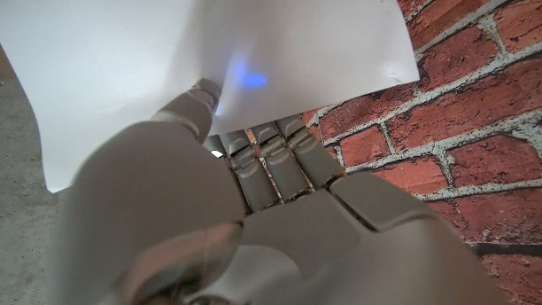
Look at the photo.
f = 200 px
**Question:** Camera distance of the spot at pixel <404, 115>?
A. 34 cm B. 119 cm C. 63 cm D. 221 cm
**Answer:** A

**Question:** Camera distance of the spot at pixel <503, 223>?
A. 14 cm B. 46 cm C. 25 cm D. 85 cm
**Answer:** C

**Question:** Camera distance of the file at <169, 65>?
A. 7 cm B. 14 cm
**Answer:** B

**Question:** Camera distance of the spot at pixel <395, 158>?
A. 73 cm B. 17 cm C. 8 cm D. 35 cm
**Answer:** D

